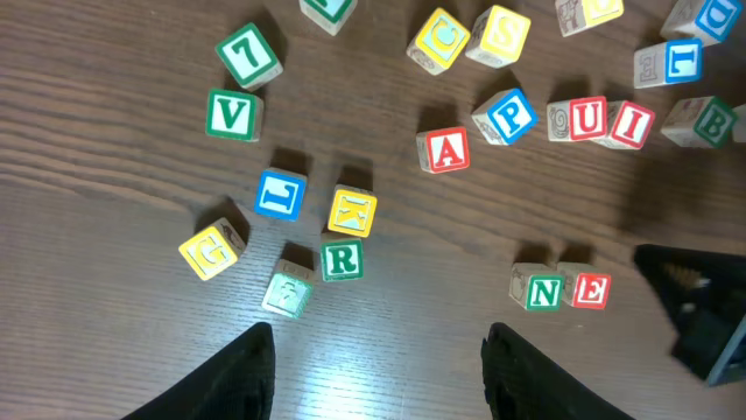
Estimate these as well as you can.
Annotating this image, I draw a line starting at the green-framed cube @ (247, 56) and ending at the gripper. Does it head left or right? right
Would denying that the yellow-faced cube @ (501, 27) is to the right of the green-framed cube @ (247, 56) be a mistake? yes
